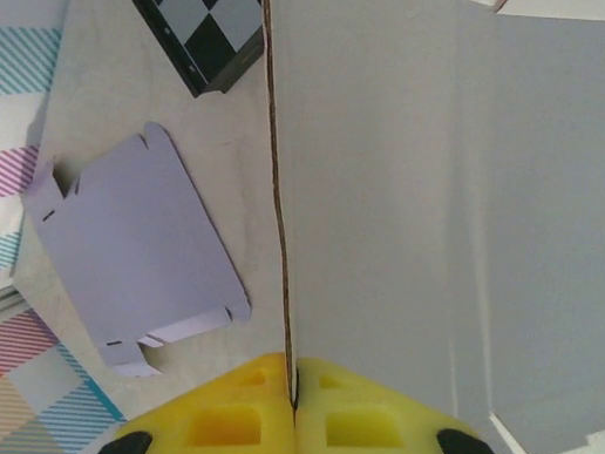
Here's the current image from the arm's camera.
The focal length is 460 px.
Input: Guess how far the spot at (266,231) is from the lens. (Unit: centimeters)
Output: 45.4cm
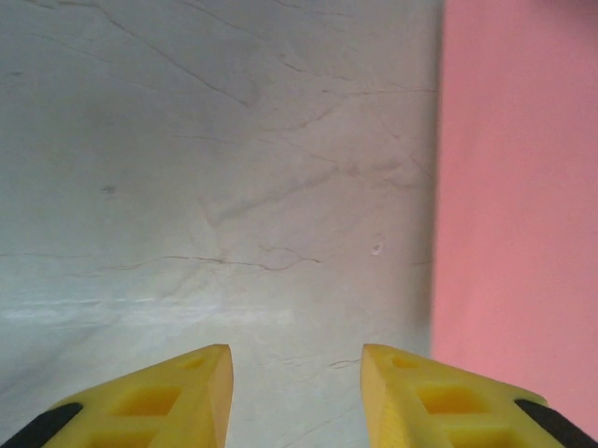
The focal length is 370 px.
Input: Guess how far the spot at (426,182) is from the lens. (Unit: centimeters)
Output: 20.9cm
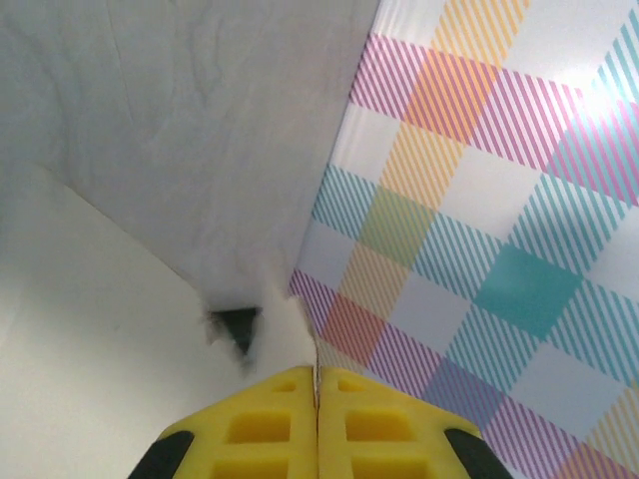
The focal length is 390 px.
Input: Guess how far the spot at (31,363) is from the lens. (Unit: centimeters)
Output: 28.5cm
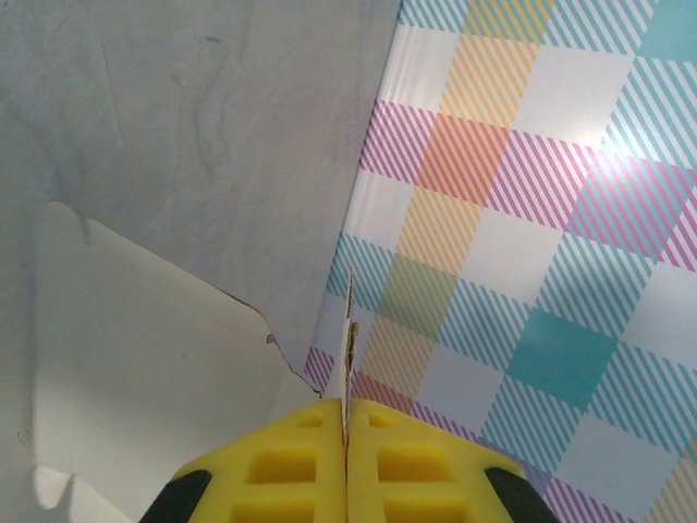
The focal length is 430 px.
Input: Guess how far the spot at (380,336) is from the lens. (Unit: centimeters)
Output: 57.0cm
